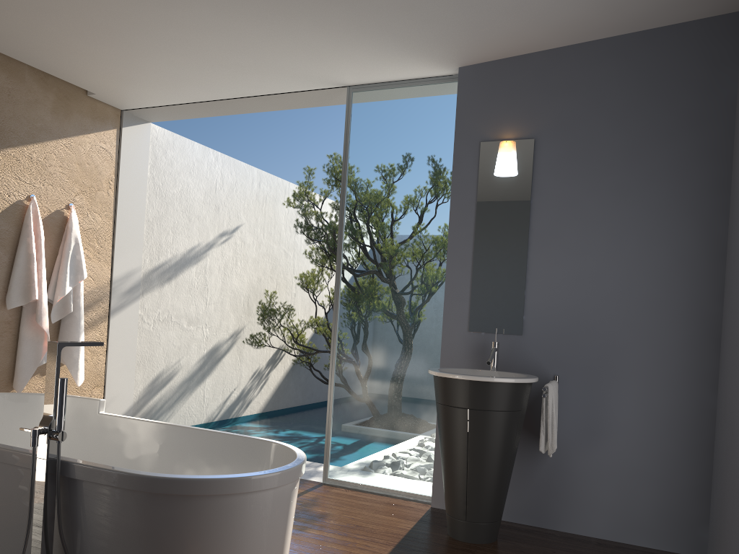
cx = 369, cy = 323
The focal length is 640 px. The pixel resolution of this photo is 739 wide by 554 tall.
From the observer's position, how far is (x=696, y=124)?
3.73 meters

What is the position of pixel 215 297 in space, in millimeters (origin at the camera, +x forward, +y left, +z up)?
(7114, 1717, 287)

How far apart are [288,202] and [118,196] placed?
2520 mm

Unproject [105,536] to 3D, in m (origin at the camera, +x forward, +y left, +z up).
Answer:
(2.38, 0.98, -0.79)

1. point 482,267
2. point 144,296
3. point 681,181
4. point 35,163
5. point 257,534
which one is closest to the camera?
point 257,534

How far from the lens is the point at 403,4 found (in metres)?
3.53

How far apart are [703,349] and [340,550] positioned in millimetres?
2361

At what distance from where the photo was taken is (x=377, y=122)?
471 cm

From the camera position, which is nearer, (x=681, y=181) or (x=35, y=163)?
(x=681, y=181)

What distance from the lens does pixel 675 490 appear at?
12.3ft

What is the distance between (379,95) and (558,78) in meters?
1.31

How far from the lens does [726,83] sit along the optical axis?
3677mm

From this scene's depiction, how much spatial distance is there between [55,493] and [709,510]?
11.2 feet

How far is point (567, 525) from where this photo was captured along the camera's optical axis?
3.98 m

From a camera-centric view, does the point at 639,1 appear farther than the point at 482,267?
No

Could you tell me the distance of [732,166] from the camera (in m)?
3.63

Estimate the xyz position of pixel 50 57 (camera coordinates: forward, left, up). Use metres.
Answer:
(4.61, 2.30, 1.92)

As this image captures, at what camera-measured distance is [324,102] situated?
519cm

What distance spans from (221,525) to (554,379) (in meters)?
2.44

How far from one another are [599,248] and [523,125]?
95 centimetres

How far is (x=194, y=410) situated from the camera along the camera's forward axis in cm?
690

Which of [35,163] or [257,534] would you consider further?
[35,163]

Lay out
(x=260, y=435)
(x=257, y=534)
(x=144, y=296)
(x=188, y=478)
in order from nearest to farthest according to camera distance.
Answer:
1. (x=188, y=478)
2. (x=257, y=534)
3. (x=144, y=296)
4. (x=260, y=435)
